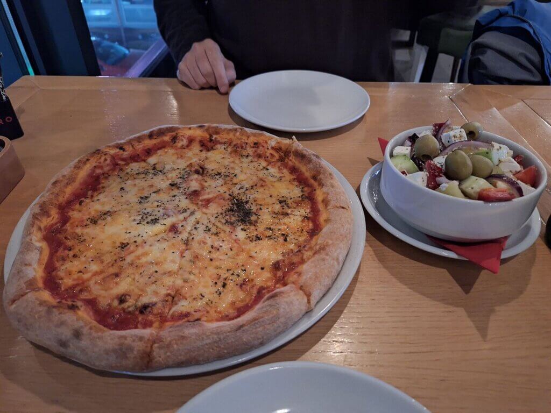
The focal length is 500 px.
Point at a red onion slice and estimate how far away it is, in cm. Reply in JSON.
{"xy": [465, 146], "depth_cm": 48.3}
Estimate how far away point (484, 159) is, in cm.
45.3
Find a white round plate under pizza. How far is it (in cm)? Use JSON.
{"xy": [179, 249], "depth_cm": 47.4}
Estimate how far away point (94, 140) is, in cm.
67.7
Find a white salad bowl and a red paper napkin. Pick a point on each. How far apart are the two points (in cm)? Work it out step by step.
White salad bowl: pixel (457, 208), depth: about 43.3 cm
Red paper napkin: pixel (473, 249), depth: about 44.9 cm
Offset across the image: about 4.2 cm
Depth offset = 44.9 - 43.3 = 1.6 cm
Distance = sqrt(offset across the image^2 + depth offset^2) = sqrt(4.2^2 + 1.6^2) = 4.5 cm
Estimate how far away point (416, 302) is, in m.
0.445
